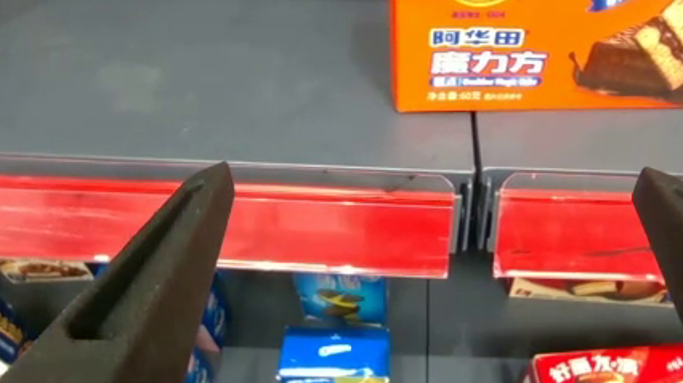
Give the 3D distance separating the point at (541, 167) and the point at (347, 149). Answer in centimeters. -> 9.1
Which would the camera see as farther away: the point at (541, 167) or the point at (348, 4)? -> point at (348, 4)
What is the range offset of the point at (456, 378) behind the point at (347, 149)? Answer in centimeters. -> 32.9
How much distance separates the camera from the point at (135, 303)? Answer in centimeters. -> 8.6
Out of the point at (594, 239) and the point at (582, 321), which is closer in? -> point at (594, 239)
